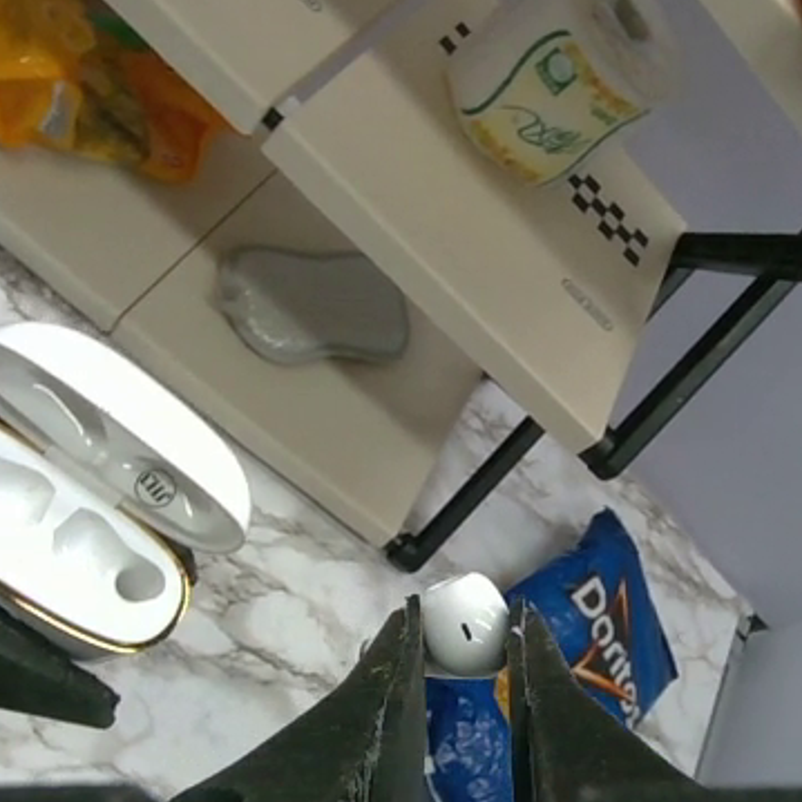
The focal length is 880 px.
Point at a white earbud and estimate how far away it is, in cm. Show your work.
Pixel: (465, 610)
Opposite edges: (464, 577), (464, 678)
Size in the image = 678 - 577 = 101 px
Actual size ≈ 1.6 cm
Distance from the camera = focal length · actual size / size in the image = 880 · 1.6 / 101 = 13.9 cm
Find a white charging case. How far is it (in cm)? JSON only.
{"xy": [43, 512], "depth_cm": 14.0}
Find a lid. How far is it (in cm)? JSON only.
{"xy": [74, 394], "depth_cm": 13.6}
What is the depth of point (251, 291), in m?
0.597
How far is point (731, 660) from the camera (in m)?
0.906
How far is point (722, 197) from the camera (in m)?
0.649
